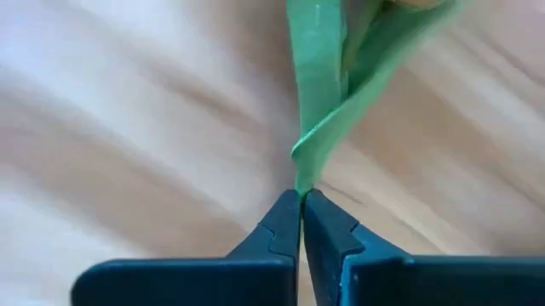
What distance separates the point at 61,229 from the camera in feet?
0.403

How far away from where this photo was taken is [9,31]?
90 millimetres

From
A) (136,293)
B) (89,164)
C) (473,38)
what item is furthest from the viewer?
(89,164)

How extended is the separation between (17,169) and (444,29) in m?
0.167

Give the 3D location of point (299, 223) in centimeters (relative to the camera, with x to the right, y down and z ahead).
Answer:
(0.6, 2.0, 7.6)

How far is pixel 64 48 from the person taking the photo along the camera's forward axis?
0.301 ft

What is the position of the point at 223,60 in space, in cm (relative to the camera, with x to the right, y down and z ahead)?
(-1.8, -3.1, 9.2)

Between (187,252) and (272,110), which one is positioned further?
(187,252)

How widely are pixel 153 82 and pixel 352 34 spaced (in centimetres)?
7.1

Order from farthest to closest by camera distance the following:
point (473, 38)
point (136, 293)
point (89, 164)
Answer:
point (89, 164)
point (473, 38)
point (136, 293)

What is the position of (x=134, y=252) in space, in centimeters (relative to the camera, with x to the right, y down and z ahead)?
(-6.7, 4.7, 12.8)

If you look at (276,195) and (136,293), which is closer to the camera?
(136,293)

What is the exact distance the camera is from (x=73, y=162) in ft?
0.358

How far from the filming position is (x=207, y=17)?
0.087 metres

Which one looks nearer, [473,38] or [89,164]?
[473,38]

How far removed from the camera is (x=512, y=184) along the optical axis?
0.357 feet

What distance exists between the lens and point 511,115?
98 millimetres

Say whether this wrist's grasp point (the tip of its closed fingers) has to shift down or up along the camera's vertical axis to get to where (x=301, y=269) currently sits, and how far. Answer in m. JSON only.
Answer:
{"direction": "down", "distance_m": 0.038}

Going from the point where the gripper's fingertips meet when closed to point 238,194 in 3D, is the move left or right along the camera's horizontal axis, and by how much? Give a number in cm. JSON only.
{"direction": "left", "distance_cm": 2.7}

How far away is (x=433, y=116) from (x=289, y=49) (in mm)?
56

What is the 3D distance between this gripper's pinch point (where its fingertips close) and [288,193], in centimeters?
1.2

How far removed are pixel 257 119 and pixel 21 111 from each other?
87mm

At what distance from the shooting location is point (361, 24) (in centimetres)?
9.5

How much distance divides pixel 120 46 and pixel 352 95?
3.16 inches

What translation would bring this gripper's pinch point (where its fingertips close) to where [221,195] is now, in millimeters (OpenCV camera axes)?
(-34, -1, 5)

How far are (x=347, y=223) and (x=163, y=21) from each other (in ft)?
0.274

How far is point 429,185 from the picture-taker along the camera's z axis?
110mm
